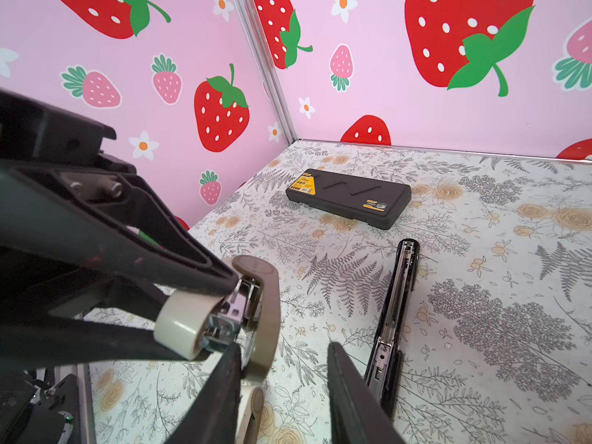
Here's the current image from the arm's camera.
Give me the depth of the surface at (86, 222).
It's 7.5 centimeters away.

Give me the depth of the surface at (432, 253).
It's 36.0 centimeters away.

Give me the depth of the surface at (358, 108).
It's 62.6 centimeters away.

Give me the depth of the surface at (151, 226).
It's 11.8 centimeters away.

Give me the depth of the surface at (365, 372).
It's 28.4 centimeters away.

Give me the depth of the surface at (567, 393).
It's 22.5 centimeters away.

